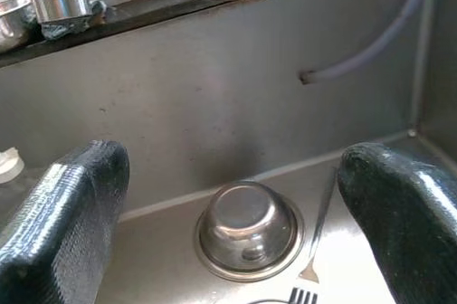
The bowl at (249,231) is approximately 100 mm in width.
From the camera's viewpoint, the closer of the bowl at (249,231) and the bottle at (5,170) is the bottle.
